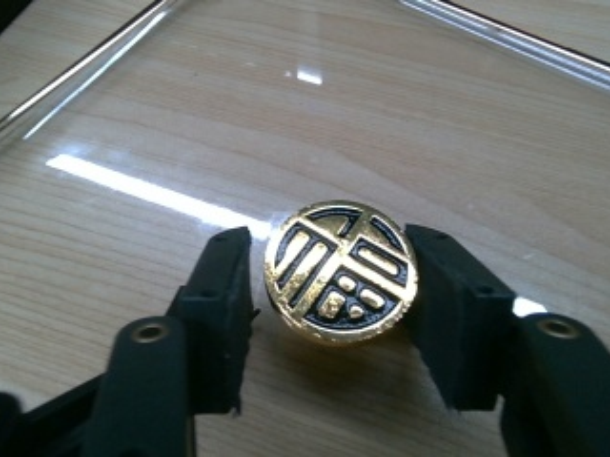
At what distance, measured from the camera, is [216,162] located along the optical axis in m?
0.138

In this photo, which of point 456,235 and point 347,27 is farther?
point 347,27

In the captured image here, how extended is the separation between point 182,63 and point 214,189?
0.198ft

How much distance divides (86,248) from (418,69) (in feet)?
0.430

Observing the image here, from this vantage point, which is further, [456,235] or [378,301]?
[456,235]

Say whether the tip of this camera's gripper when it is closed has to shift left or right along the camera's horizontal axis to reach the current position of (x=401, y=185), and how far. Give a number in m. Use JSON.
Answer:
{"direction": "right", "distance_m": 0.026}

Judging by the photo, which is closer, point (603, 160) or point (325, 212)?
point (325, 212)

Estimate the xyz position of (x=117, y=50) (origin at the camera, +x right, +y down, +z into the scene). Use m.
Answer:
(-0.075, -0.071, 0.163)

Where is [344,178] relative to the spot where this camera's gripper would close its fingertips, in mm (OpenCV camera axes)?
(8, -23, 22)

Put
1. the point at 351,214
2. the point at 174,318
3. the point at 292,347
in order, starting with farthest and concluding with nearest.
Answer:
the point at 292,347 → the point at 351,214 → the point at 174,318

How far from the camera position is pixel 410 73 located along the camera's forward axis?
0.510 feet

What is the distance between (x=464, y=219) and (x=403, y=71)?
0.210ft

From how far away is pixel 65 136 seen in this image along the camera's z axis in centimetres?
14.3

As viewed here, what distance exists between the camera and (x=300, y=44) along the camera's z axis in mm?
163

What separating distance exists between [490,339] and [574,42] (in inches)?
5.81

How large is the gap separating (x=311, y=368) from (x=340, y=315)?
1.27 inches

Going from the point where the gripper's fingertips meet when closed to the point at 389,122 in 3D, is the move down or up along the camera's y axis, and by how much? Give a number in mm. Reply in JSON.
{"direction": "up", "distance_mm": 43}

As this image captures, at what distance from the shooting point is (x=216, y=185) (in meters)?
0.134

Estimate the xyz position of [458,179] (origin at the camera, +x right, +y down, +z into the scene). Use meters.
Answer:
(0.049, -0.016, 0.134)

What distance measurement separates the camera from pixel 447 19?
0.169 meters

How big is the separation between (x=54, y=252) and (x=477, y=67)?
16.0 cm

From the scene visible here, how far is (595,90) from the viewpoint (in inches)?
5.94

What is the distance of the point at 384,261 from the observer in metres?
0.087

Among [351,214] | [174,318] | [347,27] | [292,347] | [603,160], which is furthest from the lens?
[347,27]

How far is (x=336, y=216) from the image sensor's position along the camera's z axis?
0.295ft

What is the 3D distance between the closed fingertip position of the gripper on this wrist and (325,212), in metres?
0.025

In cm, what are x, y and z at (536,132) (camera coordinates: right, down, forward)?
(7.9, -3.3, 14.3)
